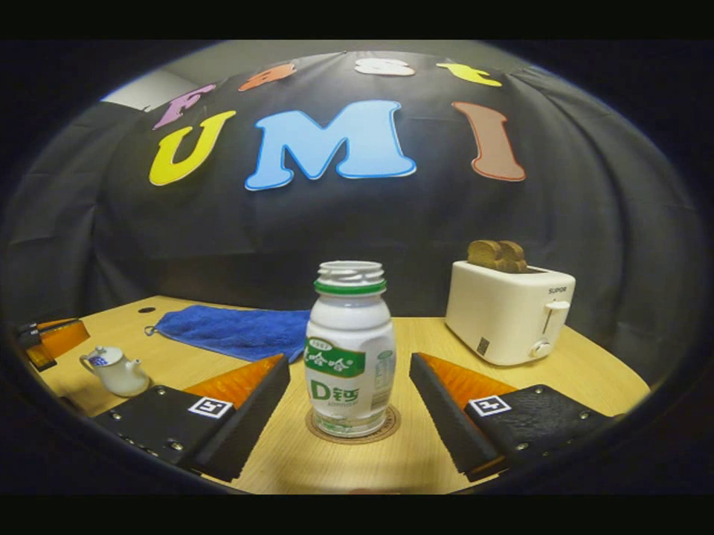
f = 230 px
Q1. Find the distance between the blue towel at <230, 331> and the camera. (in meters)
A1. 0.325 m

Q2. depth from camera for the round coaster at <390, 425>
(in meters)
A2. 0.167 m

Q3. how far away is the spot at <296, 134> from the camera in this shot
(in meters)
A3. 0.374 m

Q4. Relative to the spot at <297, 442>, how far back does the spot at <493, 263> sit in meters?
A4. 0.181 m

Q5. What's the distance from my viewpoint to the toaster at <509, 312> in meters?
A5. 0.238 m

